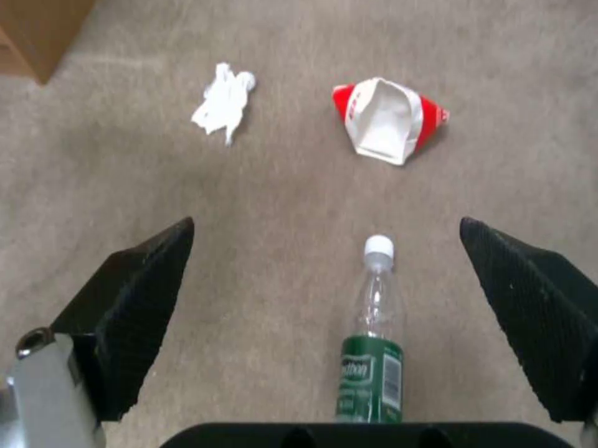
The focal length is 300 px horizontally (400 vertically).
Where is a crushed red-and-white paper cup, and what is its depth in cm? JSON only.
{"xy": [389, 119], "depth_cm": 34.9}
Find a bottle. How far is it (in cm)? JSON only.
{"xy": [377, 327], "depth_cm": 27.7}
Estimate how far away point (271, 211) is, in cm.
33.4
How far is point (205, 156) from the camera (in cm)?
37.0
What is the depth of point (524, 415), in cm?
25.1
